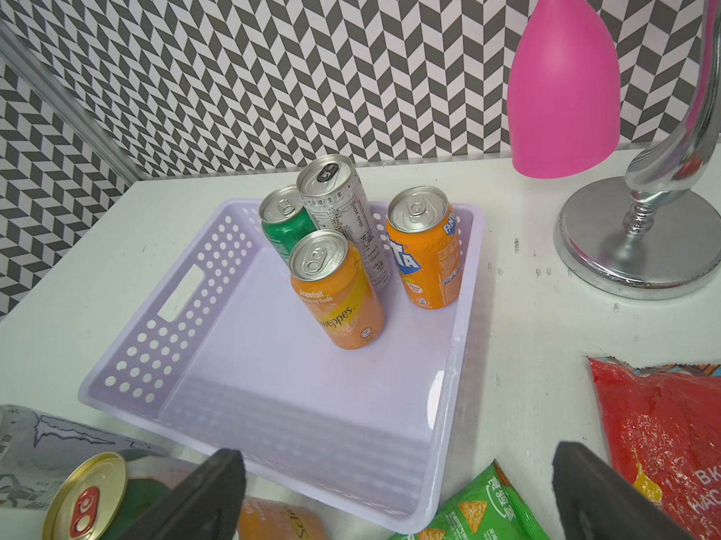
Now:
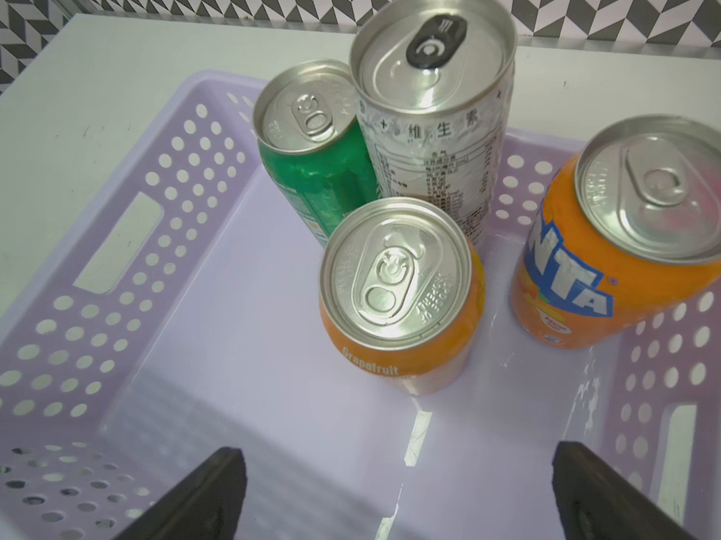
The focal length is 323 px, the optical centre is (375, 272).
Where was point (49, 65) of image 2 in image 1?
[120, 212]
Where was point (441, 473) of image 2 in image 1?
[371, 388]
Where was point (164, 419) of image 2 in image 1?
[204, 397]
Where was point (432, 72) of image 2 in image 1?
[326, 182]
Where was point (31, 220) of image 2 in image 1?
[109, 304]
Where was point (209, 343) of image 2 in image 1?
[232, 350]
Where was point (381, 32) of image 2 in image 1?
[308, 172]
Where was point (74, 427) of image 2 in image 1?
[146, 410]
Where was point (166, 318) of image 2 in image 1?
[203, 341]
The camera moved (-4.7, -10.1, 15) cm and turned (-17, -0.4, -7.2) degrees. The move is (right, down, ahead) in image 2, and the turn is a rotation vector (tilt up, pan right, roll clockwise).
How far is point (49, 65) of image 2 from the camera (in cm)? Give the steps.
Match in image 1: (120, 212)
Lens distortion: small, but non-square pixels can throw off triangulation
Depth by eye ≈ 43.5 cm
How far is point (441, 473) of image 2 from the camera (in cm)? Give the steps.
Match in image 1: (371, 388)
Lens distortion: small, but non-square pixels can throw off triangulation
Depth by eye ≈ 18.9 cm
